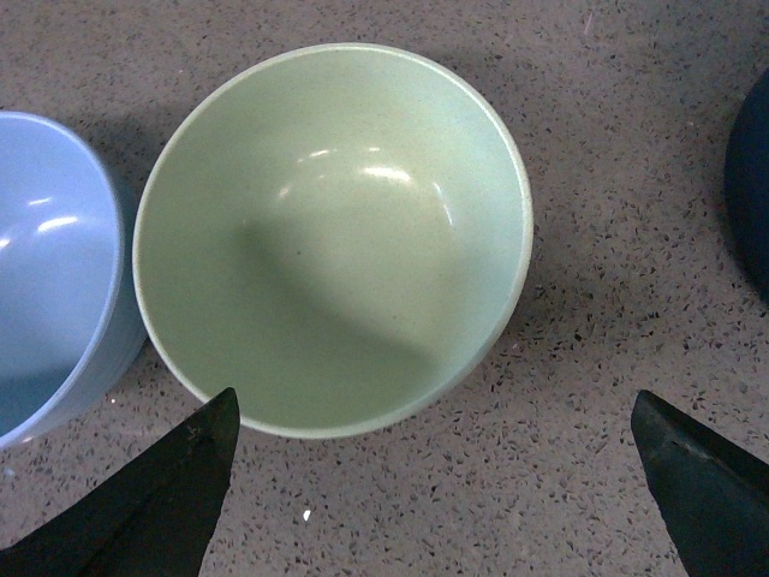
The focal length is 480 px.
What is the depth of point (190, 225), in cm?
17.8
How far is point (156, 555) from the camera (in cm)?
7.1
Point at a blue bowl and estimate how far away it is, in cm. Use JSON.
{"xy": [73, 333], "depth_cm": 22.4}
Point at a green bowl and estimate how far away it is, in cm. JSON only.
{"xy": [332, 243], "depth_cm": 20.8}
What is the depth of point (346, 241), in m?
0.207
